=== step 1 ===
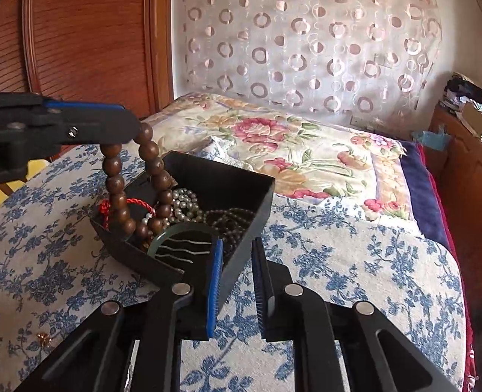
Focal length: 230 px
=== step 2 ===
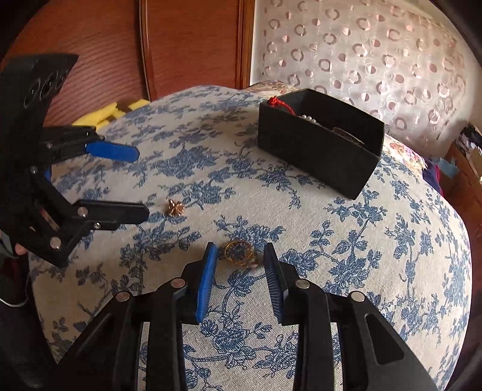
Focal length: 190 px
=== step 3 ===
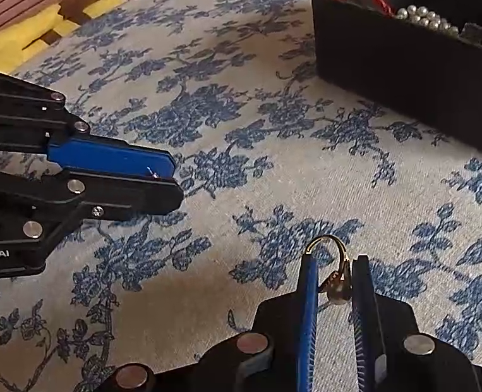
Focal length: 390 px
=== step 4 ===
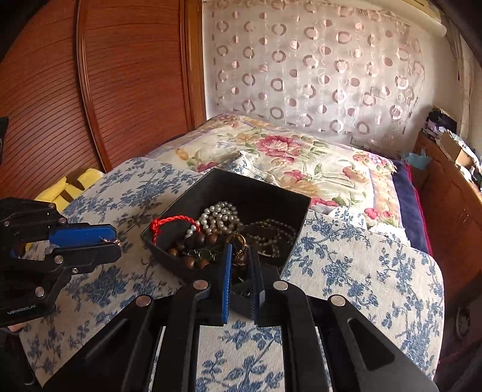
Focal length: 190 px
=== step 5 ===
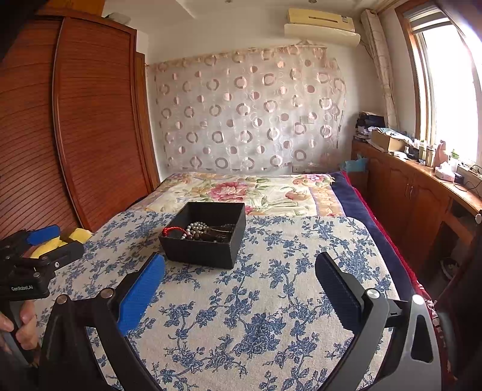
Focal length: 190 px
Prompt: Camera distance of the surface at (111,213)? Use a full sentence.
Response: From the viewpoint of this photo, the surface at (111,213) is 97.7 centimeters away.

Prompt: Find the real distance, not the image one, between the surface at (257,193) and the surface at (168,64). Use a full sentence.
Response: The vector from the surface at (257,193) to the surface at (168,64) has a length of 198.8 centimeters.

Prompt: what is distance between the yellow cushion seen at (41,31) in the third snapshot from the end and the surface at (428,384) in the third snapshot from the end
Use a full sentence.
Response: From the yellow cushion seen at (41,31) in the third snapshot from the end to the surface at (428,384) in the third snapshot from the end it is 72.6 centimeters.

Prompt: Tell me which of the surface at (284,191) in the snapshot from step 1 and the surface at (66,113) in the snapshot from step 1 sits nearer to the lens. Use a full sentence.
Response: The surface at (284,191) in the snapshot from step 1 and the surface at (66,113) in the snapshot from step 1 differ in depth, and the closer of them is the surface at (66,113) in the snapshot from step 1.

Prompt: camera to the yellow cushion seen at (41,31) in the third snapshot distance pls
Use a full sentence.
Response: The estimated depth of the yellow cushion seen at (41,31) in the third snapshot from the camera is 58.0 centimeters.

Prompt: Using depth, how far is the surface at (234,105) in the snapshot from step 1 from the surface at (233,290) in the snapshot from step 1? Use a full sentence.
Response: In the real scene, the surface at (234,105) in the snapshot from step 1 and the surface at (233,290) in the snapshot from step 1 are separated by 126.3 centimeters, point to point.

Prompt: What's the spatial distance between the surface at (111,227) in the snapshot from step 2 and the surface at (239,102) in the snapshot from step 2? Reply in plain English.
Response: Straight-line distance, the surface at (111,227) in the snapshot from step 2 to the surface at (239,102) in the snapshot from step 2: 30.8 centimeters.

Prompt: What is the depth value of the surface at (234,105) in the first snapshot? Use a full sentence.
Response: The camera is separated from the surface at (234,105) in the first snapshot by 129.5 centimeters.

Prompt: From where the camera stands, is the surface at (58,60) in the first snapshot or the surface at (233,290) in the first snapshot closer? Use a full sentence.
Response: Of the surface at (58,60) in the first snapshot and the surface at (233,290) in the first snapshot, the one in front from the camera's view is the surface at (233,290) in the first snapshot.

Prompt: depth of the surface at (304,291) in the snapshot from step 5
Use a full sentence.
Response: Along the camera's viewing axis, the surface at (304,291) in the snapshot from step 5 is 23.6 centimeters out.

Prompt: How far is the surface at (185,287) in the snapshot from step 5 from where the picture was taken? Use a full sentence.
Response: The surface at (185,287) in the snapshot from step 5 lies at roughly 26.1 centimeters from the camera.

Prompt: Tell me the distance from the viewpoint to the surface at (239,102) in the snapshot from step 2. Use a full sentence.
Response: The scene depth at the surface at (239,102) in the snapshot from step 2 is 31.2 centimeters.

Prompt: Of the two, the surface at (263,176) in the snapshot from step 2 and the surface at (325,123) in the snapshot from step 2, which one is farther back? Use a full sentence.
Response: Seen from the camera, of the surface at (263,176) in the snapshot from step 2 and the surface at (325,123) in the snapshot from step 2 the further one is the surface at (325,123) in the snapshot from step 2.

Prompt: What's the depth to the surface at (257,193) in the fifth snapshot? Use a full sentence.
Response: The distance between the lens and the surface at (257,193) in the fifth snapshot is 121.4 centimeters.

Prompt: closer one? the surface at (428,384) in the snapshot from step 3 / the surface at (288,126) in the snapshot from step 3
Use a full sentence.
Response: Looking at the surface at (428,384) in the snapshot from step 3 and the surface at (288,126) in the snapshot from step 3, what sits nearer the lens is the surface at (428,384) in the snapshot from step 3.

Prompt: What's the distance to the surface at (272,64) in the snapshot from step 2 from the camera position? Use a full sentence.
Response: The surface at (272,64) in the snapshot from step 2 lies at roughly 170.4 centimeters from the camera.

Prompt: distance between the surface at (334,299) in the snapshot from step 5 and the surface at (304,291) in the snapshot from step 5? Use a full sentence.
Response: The estimated distance from the surface at (304,291) in the snapshot from step 5 to the surface at (334,299) in the snapshot from step 5 is 18.4 centimeters.

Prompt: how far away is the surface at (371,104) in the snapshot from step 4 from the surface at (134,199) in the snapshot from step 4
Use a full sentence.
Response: The vector from the surface at (134,199) in the snapshot from step 4 to the surface at (371,104) in the snapshot from step 4 has a length of 200.0 centimeters.

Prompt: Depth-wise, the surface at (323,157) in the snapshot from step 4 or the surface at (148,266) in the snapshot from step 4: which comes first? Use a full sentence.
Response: Of the surface at (323,157) in the snapshot from step 4 and the surface at (148,266) in the snapshot from step 4, the camera is closer to the surface at (148,266) in the snapshot from step 4.

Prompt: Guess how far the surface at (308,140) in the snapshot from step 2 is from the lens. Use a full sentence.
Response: The depth of the surface at (308,140) in the snapshot from step 2 is 15.9 centimeters.

